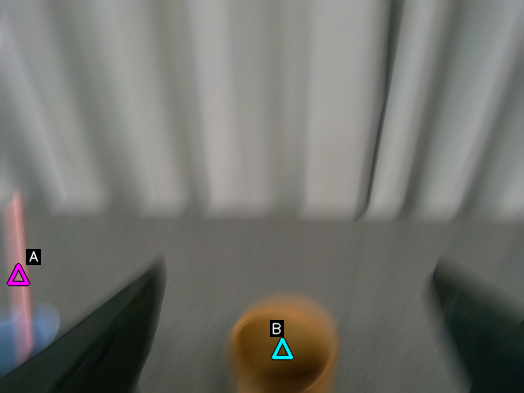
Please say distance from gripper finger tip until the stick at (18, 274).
30.1 centimeters
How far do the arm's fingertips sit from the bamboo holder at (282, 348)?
23.2 centimeters
